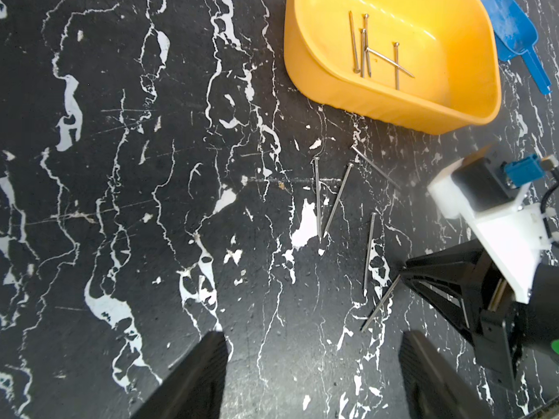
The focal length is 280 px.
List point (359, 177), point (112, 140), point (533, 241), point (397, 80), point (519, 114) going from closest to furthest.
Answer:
point (533, 241) → point (112, 140) → point (359, 177) → point (397, 80) → point (519, 114)

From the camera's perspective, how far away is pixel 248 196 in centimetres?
23.6

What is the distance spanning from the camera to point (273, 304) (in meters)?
0.23

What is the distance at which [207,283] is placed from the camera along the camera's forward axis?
0.22 meters

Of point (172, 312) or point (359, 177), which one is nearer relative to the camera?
point (172, 312)

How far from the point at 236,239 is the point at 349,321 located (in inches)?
4.81

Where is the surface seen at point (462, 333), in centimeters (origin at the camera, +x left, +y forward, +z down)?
(-15.0, 21.4, 9.5)

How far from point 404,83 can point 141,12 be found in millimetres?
268

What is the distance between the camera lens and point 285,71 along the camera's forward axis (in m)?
0.26

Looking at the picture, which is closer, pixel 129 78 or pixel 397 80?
pixel 129 78

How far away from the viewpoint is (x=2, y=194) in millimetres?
192

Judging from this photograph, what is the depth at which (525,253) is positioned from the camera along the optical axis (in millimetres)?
173

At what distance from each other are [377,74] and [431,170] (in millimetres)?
122

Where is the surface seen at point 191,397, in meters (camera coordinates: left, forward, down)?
(0.021, 0.076, 0.044)

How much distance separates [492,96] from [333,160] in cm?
19.1

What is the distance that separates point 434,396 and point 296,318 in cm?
17.2

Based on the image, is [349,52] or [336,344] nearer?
[336,344]

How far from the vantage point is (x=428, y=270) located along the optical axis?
0.24 metres

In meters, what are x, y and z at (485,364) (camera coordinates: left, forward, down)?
(-0.158, 0.200, 0.111)

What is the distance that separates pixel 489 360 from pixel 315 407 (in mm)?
139

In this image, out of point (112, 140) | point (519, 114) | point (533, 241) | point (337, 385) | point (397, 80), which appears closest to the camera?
point (533, 241)

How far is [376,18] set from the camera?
30.0 centimetres

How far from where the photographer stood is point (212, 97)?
23.7 cm
